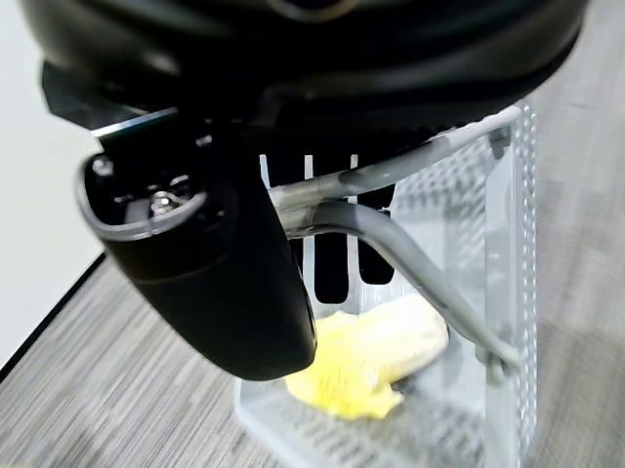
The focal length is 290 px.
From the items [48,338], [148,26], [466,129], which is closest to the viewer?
[148,26]

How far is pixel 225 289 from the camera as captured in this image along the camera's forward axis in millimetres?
63

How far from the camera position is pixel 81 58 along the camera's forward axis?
4.6 centimetres

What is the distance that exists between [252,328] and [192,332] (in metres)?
0.014

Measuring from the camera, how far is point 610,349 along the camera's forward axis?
48.9 centimetres

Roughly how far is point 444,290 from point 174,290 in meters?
0.117

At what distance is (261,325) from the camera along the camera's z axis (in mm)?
73

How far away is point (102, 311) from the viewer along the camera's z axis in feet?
3.977

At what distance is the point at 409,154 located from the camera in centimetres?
8.9

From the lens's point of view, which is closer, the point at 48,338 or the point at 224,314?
the point at 224,314

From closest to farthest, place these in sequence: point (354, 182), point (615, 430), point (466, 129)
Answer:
1. point (354, 182)
2. point (466, 129)
3. point (615, 430)

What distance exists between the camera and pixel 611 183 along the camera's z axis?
633 millimetres

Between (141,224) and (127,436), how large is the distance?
1187 millimetres

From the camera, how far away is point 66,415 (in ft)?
3.312

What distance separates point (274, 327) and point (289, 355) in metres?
0.012

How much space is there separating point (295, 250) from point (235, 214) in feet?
0.160

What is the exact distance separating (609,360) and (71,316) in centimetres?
168.1

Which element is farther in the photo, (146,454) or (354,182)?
(146,454)

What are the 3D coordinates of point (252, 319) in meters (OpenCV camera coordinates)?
(-0.014, 0.018, 0.071)

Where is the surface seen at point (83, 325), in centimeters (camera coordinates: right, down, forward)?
(-92.5, 33.0, 119.9)

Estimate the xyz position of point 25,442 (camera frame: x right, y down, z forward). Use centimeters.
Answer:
(-100.1, 69.7, 100.9)

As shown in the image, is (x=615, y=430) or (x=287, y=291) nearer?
(x=287, y=291)

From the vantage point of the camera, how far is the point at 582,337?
1.699 ft
